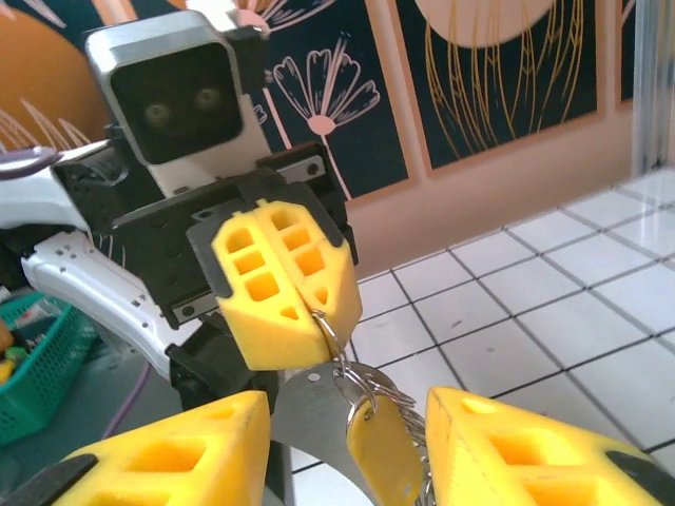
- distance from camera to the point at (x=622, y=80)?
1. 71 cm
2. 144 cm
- 1
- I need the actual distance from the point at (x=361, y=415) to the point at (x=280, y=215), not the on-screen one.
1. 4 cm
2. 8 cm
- 2
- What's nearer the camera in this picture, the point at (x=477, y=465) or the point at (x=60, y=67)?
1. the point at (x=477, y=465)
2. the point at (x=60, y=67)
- 1
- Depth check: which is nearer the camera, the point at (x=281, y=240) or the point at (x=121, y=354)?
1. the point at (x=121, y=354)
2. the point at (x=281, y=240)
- 2
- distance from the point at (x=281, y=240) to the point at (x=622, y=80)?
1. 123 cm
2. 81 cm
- 2
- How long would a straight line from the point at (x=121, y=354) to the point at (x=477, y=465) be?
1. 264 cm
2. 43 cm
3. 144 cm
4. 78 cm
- 4
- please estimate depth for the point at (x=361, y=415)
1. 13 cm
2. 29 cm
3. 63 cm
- 1
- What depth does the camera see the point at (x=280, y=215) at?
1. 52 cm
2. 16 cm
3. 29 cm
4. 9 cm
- 2
